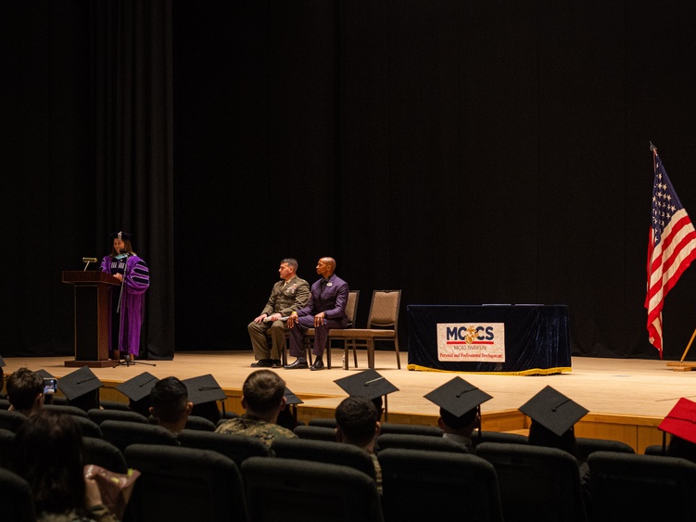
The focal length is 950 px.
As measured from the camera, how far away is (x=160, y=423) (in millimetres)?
3409

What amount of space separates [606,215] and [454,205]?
6.37ft

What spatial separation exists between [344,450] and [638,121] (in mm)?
8623

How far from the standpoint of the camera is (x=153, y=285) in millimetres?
10678

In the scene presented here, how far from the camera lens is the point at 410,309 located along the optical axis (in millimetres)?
8727

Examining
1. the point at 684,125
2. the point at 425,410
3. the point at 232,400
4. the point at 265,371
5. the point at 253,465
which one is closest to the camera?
the point at 253,465

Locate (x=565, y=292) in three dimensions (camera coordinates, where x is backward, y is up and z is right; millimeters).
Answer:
(-10709, -359, 2482)

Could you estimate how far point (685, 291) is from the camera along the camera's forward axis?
9.90m

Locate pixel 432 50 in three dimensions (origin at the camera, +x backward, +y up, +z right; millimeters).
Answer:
(-11656, 2596, 1041)

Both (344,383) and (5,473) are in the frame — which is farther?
(344,383)

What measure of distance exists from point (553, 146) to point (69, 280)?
548cm

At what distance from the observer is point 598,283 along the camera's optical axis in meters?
10.5

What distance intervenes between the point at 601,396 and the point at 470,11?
670 centimetres

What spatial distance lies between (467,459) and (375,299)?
7305mm

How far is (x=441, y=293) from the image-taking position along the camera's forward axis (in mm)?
11636

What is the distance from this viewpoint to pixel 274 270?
12.5 m

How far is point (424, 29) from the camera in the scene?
11.7m

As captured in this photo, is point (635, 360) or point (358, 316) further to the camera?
point (358, 316)

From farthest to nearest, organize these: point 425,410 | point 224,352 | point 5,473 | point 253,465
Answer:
point 224,352
point 425,410
point 253,465
point 5,473

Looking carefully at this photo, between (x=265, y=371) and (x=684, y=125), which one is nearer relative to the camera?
(x=265, y=371)

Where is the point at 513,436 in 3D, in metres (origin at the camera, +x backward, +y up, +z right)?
(-3.47, -0.65, 0.61)

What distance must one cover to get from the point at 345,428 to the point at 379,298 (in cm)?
677

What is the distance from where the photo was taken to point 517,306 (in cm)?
814
